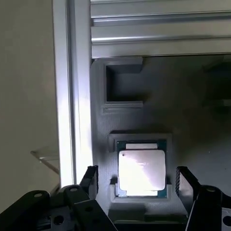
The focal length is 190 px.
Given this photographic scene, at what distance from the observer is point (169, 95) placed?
177mm

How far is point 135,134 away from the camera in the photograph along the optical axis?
6.80 inches

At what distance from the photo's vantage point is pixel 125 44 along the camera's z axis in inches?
7.29

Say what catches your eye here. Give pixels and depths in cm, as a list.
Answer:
- cpu (142, 171): 16.7 cm

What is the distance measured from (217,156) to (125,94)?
10.5 centimetres

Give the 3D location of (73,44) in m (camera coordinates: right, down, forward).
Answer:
(-0.042, -0.071, 0.191)

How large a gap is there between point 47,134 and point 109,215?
0.94 meters

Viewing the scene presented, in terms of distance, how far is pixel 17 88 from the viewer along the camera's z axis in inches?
41.26

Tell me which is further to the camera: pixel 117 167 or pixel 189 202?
pixel 117 167

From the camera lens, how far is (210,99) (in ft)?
0.57

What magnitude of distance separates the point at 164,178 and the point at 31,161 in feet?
3.40

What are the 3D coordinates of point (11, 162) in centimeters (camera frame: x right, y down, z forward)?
(-57.8, 25.9, 105.9)

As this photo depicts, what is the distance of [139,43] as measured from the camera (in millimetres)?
184

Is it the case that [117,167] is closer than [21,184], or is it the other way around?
[117,167]

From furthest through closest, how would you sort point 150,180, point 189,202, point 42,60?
point 42,60 → point 150,180 → point 189,202

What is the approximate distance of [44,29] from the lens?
102.8 centimetres

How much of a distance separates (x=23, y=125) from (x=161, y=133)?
103.1cm

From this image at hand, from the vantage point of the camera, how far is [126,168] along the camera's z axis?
168mm
